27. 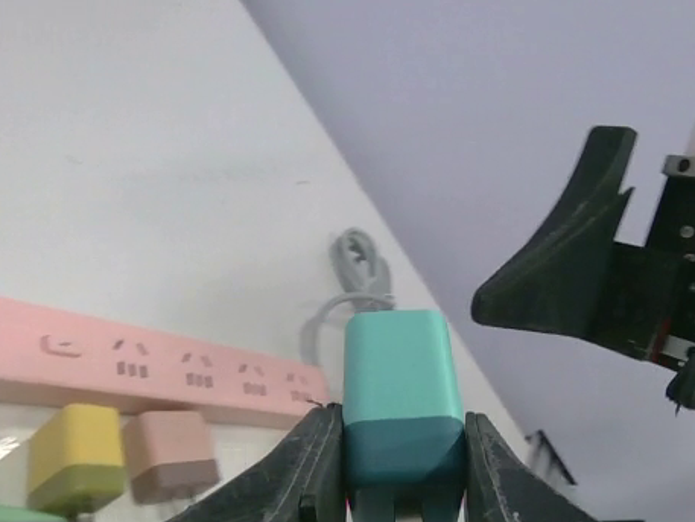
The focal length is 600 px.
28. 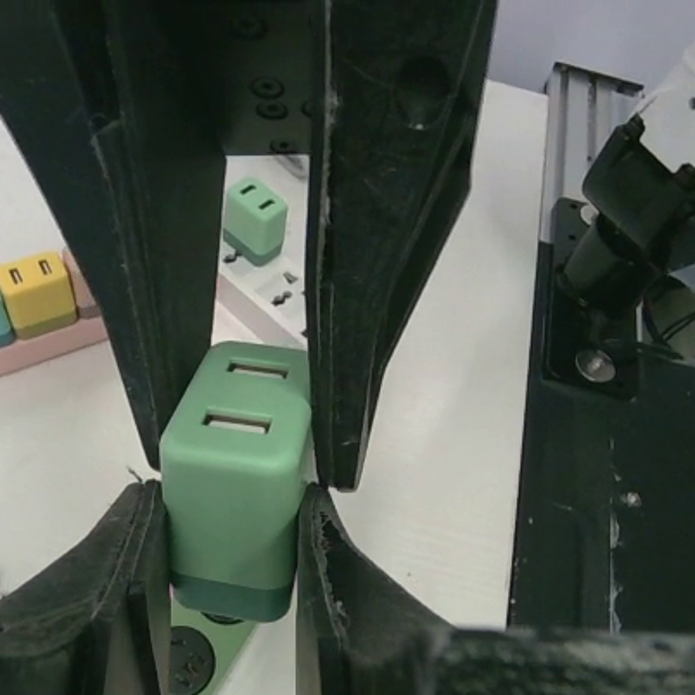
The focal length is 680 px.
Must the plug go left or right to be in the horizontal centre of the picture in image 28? Right
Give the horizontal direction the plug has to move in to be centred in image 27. Right
